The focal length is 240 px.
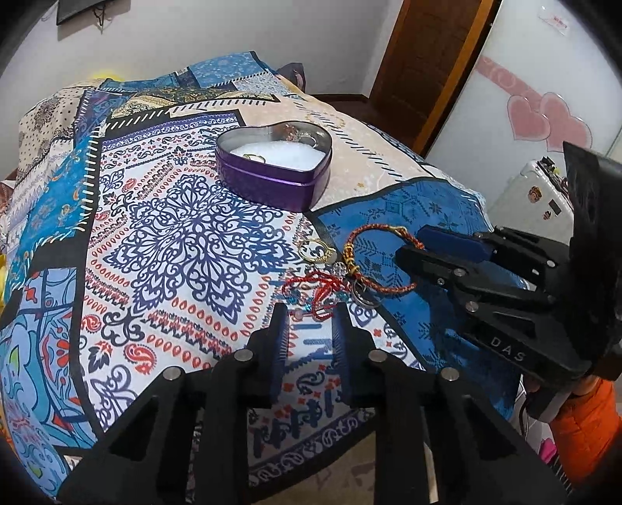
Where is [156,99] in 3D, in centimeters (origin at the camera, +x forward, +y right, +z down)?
(21.4, -20.0, -19.5)

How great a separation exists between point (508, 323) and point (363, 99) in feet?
7.673

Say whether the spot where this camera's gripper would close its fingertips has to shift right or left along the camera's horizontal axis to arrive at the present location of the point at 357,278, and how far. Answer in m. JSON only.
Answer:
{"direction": "right", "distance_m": 0.029}

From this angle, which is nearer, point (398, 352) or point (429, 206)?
point (398, 352)

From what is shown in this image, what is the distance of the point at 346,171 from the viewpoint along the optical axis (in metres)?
0.214

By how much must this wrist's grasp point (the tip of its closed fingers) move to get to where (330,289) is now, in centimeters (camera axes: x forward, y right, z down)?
(1.0, 1.1, -1.1)

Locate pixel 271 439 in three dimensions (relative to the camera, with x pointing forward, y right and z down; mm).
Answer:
(79, -17, 83)

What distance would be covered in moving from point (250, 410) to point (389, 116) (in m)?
2.164

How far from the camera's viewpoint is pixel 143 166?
0.579 feet

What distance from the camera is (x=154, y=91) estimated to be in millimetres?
223

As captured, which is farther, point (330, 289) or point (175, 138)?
point (175, 138)

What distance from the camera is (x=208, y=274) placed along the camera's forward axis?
0.129 m

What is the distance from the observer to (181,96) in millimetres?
232

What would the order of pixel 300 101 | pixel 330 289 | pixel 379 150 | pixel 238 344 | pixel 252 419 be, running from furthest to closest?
pixel 300 101, pixel 379 150, pixel 330 289, pixel 238 344, pixel 252 419

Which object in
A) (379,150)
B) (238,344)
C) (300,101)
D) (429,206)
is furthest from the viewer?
(300,101)

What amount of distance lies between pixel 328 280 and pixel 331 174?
0.110 m

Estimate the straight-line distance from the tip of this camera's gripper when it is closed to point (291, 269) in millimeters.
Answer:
30

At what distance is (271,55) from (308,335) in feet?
5.469

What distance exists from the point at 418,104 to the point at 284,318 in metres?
1.946

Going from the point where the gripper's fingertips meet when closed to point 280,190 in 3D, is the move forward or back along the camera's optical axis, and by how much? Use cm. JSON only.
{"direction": "forward", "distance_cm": 3.0}

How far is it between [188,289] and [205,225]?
2.12 inches

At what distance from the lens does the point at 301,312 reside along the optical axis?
0.427 feet

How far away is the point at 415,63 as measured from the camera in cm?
127.0

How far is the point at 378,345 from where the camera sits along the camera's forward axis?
0.394 feet

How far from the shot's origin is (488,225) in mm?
231

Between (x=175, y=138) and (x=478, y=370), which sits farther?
(x=175, y=138)

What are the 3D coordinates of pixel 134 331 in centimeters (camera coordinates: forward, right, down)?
(8.7, -8.6, 3.9)
